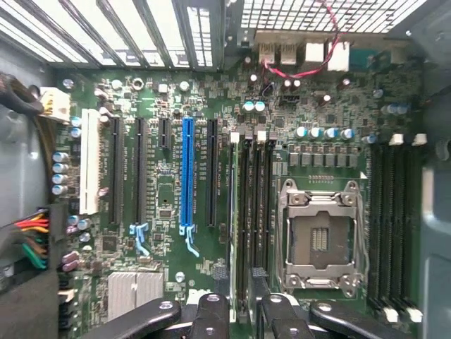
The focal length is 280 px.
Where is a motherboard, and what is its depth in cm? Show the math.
Location: (196, 179)
Endpoints: (67, 202), (419, 188)
Span in pixels = √((419 - 67)² + (202 - 188)²) = 352 px
Actual span ≈ 31.0 cm
Distance = focal length · actual span / span in pixels = 280 · 31.0 / 352 = 24.7 cm
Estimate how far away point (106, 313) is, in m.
0.24
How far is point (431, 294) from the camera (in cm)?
23.4
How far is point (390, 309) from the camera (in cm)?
23.1
